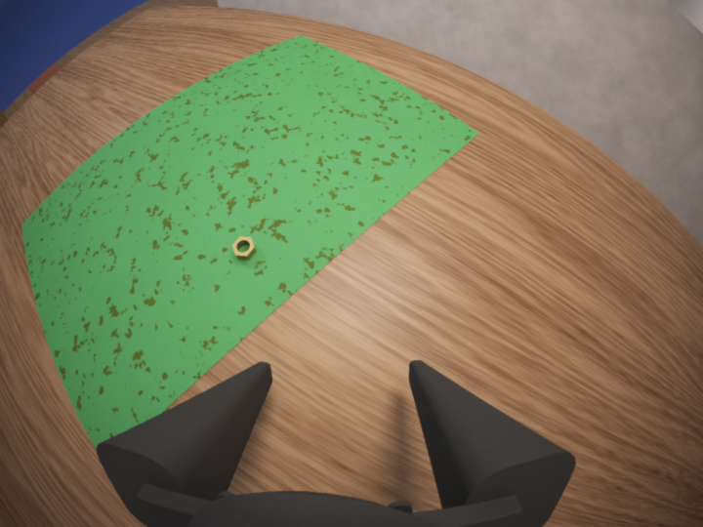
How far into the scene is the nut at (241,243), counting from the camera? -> 187mm
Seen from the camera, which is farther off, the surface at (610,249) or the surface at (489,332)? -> the surface at (610,249)
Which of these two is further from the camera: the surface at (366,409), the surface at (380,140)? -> the surface at (380,140)
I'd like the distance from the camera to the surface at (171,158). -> 219mm
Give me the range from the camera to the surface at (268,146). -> 226mm
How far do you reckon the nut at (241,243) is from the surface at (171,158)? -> 115mm
